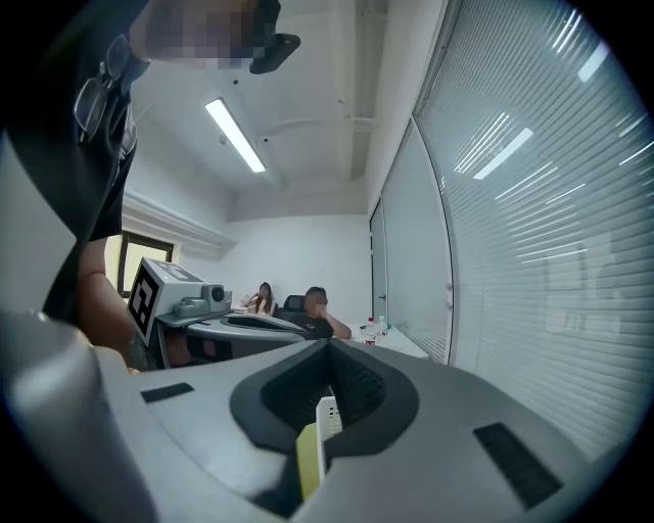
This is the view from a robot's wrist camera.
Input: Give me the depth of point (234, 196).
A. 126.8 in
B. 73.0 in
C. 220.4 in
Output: A.
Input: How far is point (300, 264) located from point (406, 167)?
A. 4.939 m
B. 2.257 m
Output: B.
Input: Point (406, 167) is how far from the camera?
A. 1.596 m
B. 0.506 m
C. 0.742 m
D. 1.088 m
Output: D.
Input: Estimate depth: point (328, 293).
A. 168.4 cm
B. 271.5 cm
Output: B.
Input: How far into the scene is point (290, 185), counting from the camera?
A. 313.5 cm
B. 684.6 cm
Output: A.
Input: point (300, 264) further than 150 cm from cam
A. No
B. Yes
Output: B.
